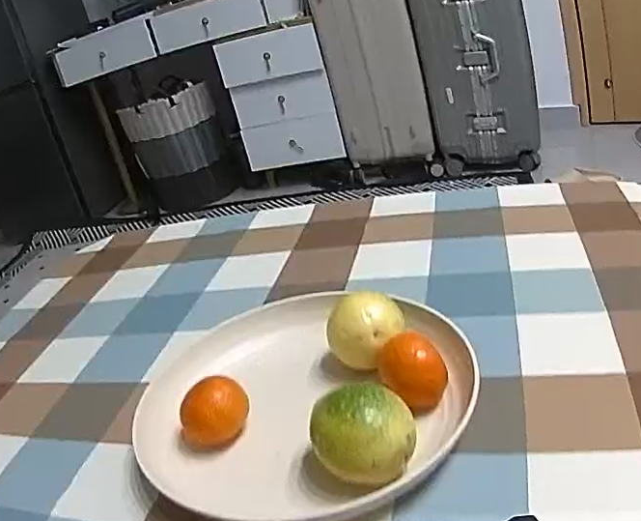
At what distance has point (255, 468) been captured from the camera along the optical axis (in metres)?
0.301

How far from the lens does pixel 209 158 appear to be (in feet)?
6.923

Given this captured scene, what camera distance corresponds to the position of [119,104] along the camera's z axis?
220.1 cm

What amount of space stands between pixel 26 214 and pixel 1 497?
224.4 cm

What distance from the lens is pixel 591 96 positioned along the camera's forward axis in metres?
2.146

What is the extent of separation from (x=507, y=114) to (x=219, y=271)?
1473 mm

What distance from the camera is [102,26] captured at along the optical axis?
1939mm

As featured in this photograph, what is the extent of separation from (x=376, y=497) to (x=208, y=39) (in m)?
1.862

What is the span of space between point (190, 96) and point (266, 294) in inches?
66.63

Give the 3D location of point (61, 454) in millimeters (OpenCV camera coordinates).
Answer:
(-168, 123, 344)

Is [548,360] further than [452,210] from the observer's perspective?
No

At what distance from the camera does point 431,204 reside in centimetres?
58.6

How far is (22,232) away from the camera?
232.8 centimetres

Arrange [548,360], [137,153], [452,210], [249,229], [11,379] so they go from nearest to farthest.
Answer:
1. [548,360]
2. [11,379]
3. [452,210]
4. [249,229]
5. [137,153]

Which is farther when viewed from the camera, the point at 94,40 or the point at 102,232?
the point at 102,232

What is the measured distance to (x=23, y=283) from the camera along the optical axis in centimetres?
189.8

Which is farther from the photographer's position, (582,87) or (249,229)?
(582,87)

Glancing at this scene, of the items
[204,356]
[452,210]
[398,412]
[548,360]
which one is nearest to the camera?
[398,412]

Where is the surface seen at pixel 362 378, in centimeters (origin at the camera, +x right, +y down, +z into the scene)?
(2.6, 7.0, 35.3)

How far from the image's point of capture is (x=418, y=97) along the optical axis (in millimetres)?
1824

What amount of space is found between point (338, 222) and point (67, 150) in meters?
1.860

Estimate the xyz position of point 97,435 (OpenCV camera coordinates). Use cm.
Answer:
(-14.6, 11.3, 35.8)

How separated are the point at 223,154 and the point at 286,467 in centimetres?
194.9
